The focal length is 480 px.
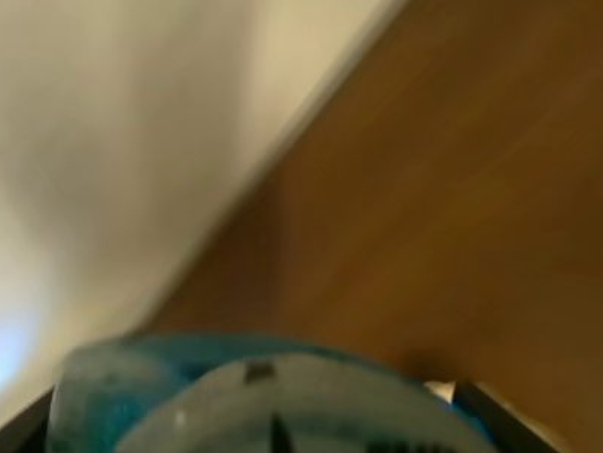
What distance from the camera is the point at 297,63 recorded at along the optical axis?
12.49 inches

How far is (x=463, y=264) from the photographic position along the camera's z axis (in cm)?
30.2

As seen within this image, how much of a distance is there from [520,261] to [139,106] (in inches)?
9.15

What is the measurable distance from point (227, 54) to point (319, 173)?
0.117 m

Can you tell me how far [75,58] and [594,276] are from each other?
28.2 centimetres

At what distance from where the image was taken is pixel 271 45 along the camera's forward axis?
0.956 ft

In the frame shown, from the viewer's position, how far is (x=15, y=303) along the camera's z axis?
340mm

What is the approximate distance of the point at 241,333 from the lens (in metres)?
0.412

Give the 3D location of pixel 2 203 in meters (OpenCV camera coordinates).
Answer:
(-0.170, -0.013, 0.260)

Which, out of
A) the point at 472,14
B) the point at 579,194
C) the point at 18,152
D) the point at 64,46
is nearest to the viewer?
the point at 64,46

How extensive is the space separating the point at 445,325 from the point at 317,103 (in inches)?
6.98

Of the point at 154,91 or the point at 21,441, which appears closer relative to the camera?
the point at 21,441

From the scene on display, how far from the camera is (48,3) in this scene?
19.4cm

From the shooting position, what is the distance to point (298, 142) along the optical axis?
0.369m

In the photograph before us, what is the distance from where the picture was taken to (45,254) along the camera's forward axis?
0.317 metres

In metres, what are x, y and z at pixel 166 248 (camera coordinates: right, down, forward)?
(-0.115, 0.018, 0.402)

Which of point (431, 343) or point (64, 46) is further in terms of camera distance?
point (431, 343)

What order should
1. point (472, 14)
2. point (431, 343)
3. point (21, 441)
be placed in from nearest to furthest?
point (21, 441) < point (472, 14) < point (431, 343)

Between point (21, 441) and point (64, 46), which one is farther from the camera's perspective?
point (64, 46)

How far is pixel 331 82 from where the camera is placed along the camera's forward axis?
347 millimetres

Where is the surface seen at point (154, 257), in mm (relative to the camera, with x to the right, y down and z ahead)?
(-126, 26, 404)

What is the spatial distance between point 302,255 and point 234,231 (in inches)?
2.86

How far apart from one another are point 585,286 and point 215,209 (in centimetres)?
26.4
